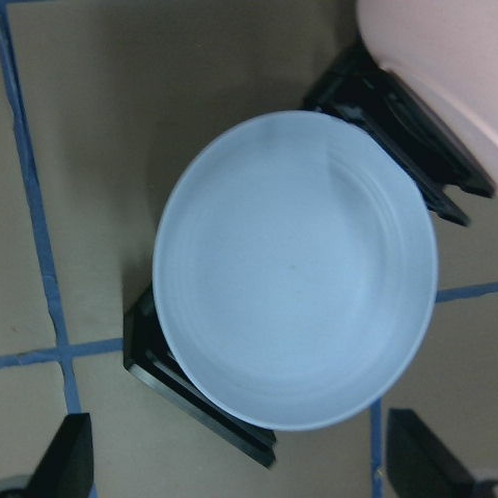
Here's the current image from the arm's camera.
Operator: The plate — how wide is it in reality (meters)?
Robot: 0.189m.
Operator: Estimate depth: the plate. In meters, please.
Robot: 0.335m.
